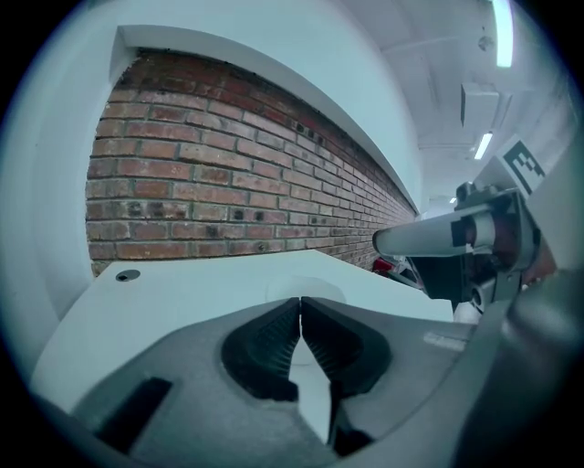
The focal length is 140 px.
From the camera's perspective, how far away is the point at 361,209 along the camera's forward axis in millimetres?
983

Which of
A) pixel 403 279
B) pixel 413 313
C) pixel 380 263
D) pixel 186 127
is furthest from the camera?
pixel 380 263

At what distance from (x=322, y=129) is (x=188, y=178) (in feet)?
2.130

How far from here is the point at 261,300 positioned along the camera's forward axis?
0.275 metres

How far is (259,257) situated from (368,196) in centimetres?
96.9

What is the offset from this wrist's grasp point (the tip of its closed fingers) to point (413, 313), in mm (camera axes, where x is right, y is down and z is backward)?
(272, 133, -125)

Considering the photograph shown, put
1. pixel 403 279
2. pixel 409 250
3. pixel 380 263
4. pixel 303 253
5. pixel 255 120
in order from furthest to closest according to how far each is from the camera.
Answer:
pixel 380 263 > pixel 403 279 > pixel 303 253 > pixel 255 120 > pixel 409 250

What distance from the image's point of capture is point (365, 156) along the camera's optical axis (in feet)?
2.963

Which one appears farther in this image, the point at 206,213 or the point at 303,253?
the point at 303,253

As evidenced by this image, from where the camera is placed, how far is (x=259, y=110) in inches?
16.01

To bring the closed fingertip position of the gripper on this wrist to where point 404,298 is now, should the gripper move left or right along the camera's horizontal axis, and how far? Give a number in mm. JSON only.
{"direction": "right", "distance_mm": 294}

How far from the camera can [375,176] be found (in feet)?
3.480

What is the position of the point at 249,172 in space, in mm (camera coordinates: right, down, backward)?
(-156, -214, -445)

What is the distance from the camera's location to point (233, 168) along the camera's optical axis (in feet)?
1.344

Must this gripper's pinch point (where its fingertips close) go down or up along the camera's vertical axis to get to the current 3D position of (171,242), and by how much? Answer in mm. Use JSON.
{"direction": "up", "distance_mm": 26}

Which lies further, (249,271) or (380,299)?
(249,271)

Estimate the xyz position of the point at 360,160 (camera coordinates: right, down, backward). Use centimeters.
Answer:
(47.9, -52.7, -86.8)

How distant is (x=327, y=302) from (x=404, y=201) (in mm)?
2718

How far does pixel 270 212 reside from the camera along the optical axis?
20.78 inches

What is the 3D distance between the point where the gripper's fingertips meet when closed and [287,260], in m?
0.420

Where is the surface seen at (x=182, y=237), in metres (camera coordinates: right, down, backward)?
(-0.339, 0.011, -0.353)

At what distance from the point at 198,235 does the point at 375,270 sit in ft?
5.235

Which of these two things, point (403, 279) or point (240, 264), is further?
point (403, 279)

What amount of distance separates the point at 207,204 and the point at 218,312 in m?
0.319

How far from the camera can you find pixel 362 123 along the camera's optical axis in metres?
0.577

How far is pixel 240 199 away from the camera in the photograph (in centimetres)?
44.7

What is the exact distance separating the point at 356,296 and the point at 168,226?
558mm
